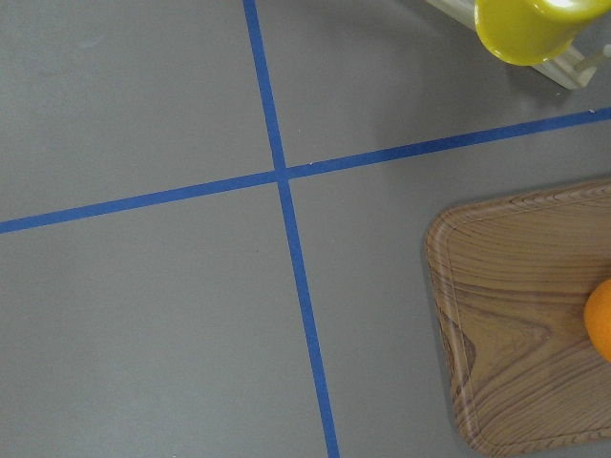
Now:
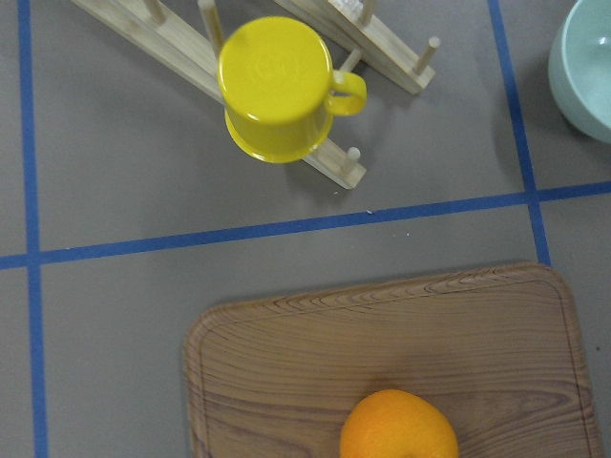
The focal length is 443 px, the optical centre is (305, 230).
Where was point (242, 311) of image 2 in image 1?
[481, 210]
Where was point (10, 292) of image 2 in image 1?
[264, 206]
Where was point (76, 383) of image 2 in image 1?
[332, 281]
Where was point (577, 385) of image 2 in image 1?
out of view
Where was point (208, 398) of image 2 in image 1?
[457, 287]
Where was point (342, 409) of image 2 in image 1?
[578, 293]
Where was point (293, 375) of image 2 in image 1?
[532, 264]
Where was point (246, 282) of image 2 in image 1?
[477, 185]
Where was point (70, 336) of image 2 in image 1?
[322, 241]
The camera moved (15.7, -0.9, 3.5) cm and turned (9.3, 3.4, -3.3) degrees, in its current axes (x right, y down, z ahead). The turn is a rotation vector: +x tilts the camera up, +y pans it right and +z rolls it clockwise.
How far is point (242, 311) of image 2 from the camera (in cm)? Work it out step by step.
Same point in image 1: (481, 210)
Lens distortion: small
Corrected for the turn = (481, 210) rotated by (-9.3, -3.4, 3.3) degrees = (451, 291)
Shift in x = 451 − 242 = 209 px
Pixels from centre = 451 − 305 = 146 px
Depth = (focal length × move right − pixels from centre × move ahead) / shift = (443 × 15.7 − 146 × 3.5) / 209 = (6955.1 − 511) / 209 = 6444.1 / 209 = 30.8 cm
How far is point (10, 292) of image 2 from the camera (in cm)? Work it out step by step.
Same point in image 1: (264, 206)
Lens distortion: small
Corrected for the turn = (264, 206) rotated by (-9.3, -3.4, 3.3) degrees = (236, 275)
Shift in x = 236 − 10 = 226 px
Pixels from centre = 236 − 305 = -69 px
Depth = (focal length × move right − pixels from centre × move ahead) / shift = (443 × 15.7 − (-69) × 3.5) / 226 = (6955.1 − (-241.5)) / 226 = 7196.6 / 226 = 31.8 cm
